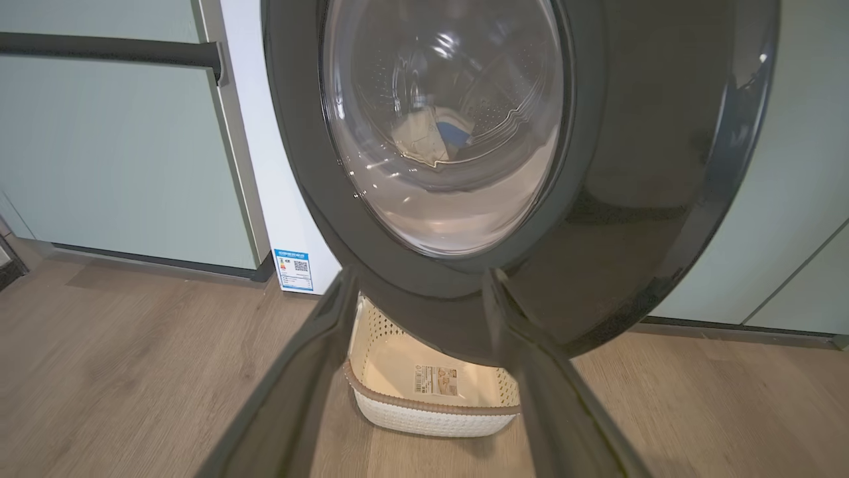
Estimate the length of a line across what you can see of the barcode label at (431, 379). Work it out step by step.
Real size ≈ 7.8 cm
Edge pixels: (414, 378), (457, 382)
Size in the image = √((457 - 414)² + (382 - 378)²) = 43 px
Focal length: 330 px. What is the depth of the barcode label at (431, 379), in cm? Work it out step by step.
Distance = focal length × real size / size in the image = 330 × 7.8 / 43 = 59.9 cm
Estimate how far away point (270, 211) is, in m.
0.562
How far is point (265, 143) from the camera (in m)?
0.486
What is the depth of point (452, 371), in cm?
60.8
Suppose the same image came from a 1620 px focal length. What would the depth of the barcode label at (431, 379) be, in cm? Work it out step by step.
Distance = focal length × real size / size in the image = 1620 × 7.8 / 43 = 293.9 cm
